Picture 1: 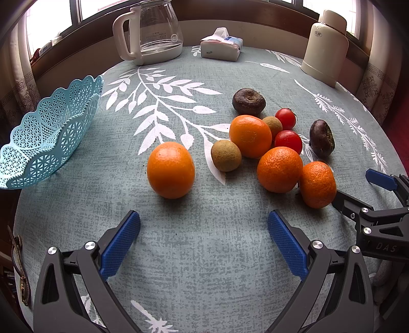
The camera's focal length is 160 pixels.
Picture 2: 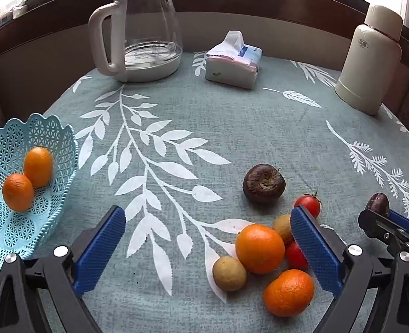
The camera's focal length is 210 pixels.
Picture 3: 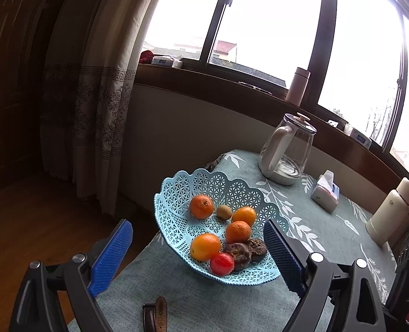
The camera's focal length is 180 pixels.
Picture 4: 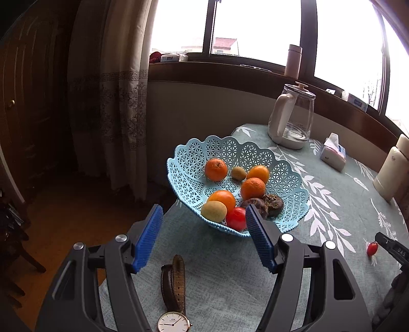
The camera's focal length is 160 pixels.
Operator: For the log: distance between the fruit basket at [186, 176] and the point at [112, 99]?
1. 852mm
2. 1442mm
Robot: 1.
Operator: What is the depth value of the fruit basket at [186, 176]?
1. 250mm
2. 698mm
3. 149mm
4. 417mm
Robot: 1.
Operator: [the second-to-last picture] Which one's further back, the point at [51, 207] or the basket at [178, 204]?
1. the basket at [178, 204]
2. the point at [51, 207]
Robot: 2.
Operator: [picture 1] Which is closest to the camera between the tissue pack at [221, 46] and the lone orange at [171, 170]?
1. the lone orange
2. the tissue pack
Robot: 1.
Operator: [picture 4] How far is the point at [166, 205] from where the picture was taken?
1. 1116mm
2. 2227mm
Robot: 1.
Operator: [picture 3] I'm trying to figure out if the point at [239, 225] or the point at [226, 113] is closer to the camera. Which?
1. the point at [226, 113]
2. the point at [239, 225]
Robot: 2.
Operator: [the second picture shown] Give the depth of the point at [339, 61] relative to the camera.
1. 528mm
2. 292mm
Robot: 1.
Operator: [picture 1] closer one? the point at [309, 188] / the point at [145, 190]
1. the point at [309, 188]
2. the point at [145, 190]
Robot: 1.
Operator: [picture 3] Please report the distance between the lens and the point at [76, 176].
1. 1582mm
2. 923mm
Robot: 2.
